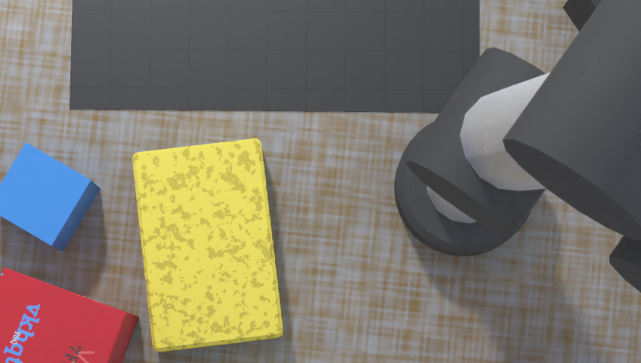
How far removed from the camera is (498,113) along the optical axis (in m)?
0.687

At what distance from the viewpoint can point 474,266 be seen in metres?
0.971

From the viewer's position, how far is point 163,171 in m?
0.948

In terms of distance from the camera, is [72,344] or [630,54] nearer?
[630,54]

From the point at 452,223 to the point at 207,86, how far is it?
168 mm

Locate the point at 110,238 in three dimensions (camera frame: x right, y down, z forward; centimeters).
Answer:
(-12.3, 3.3, 97.2)

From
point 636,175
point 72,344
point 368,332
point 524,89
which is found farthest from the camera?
point 368,332

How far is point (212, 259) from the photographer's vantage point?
3.092 ft

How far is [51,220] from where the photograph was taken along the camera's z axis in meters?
0.930

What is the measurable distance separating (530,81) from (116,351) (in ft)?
1.129

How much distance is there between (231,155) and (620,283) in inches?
9.42

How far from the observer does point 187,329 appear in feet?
3.077

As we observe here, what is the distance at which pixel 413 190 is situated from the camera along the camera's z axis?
3.087ft

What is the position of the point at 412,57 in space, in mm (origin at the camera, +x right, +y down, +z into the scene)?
(55, -73, 984)

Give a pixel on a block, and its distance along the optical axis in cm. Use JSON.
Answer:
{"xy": [45, 197], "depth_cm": 93.2}

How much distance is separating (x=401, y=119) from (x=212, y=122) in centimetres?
11.2

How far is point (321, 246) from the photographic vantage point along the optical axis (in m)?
0.972

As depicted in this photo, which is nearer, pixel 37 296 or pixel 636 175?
pixel 636 175
